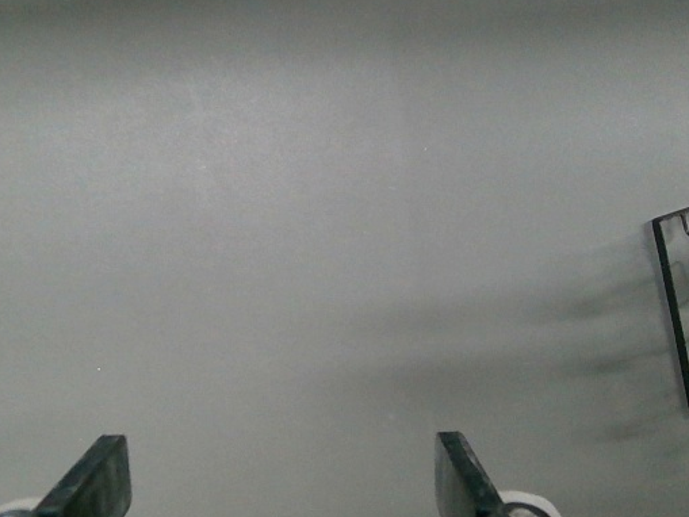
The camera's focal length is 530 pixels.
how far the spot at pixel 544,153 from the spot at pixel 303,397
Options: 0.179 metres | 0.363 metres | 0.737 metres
0.363 metres
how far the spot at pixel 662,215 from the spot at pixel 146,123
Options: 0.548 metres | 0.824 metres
0.548 metres
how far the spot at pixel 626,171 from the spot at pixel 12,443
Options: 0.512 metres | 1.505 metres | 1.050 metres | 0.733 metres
0.733 metres
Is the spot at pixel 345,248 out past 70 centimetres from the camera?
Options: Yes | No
No
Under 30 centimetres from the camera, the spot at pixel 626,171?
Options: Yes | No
No
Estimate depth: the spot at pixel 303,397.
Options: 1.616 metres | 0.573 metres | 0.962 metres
0.573 metres
